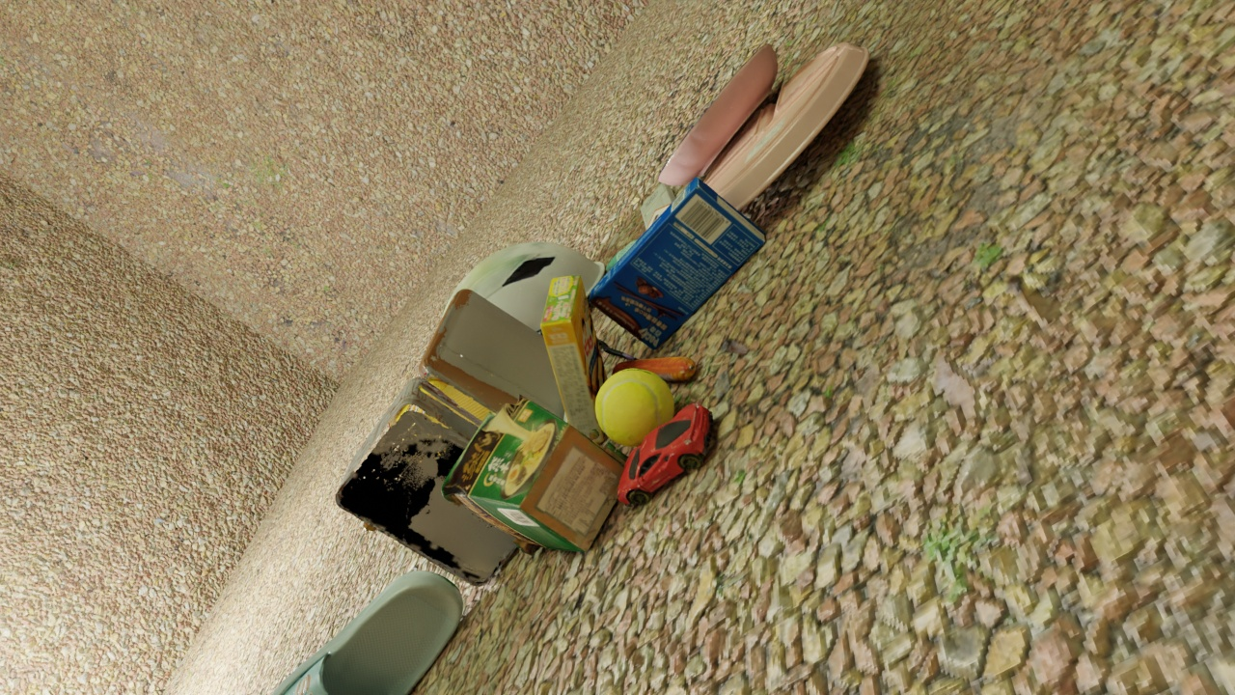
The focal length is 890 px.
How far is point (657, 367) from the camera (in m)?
0.807
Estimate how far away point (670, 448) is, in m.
0.669
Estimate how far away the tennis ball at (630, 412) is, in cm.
73.3
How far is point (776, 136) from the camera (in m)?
0.860
